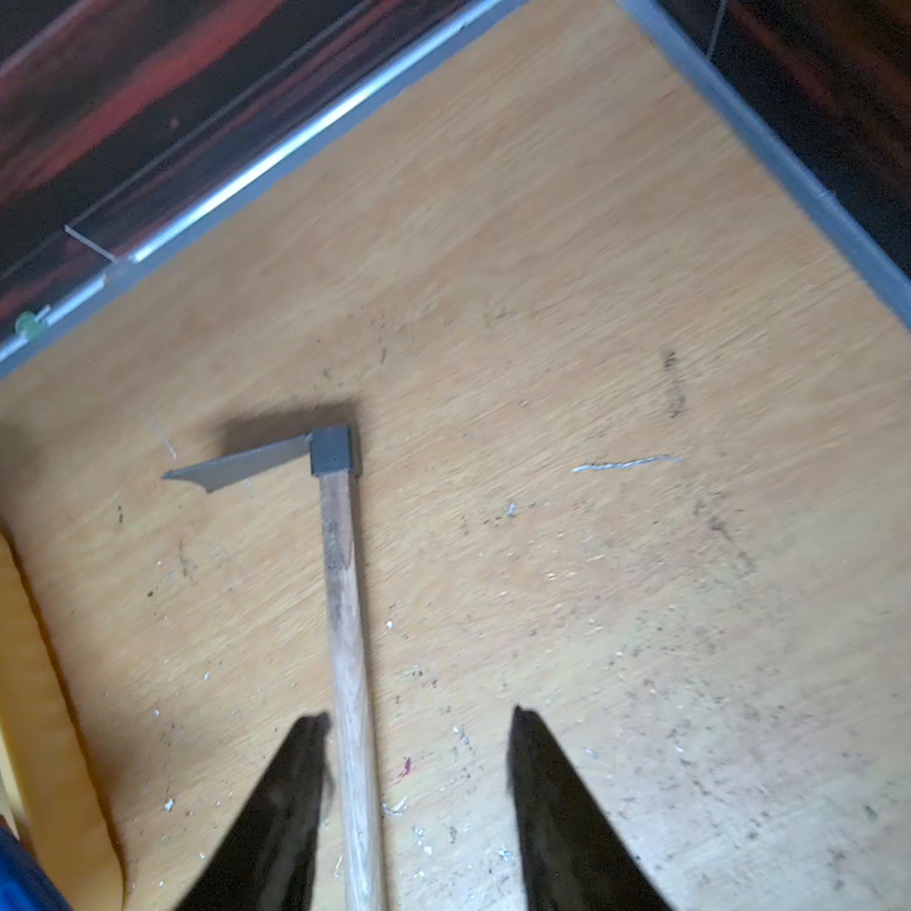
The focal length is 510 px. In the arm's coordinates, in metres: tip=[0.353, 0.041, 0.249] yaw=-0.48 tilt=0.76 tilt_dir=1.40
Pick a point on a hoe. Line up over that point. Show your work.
Hoe: pixel (343, 592)
Spot straight below the gripper: (510, 637)
Gap right in the picture: about -0.110 m
Gap up in the picture: about 0.024 m
Picture right, in the arm's axes = (cos(yaw), sin(yaw)) = (cos(-0.48), sin(-0.48)) = (0.887, -0.462)
Picture up, in the arm's axes = (-sin(yaw), cos(yaw)) = (0.462, 0.887)
Move = gap right * picture right + gap up * picture up = -0.110 * (0.887, -0.462) + 0.024 * (0.462, 0.887) = (-0.086, 0.072) m
New position = tip + move = (0.353, 0.041) + (-0.086, 0.072) = (0.267, 0.113) m
Length of the move = sqrt((-0.086)^2 + 0.072^2) = 0.112 m
Lined up before moving (within 0.02 m)? 0.112 >= 0.02, so no
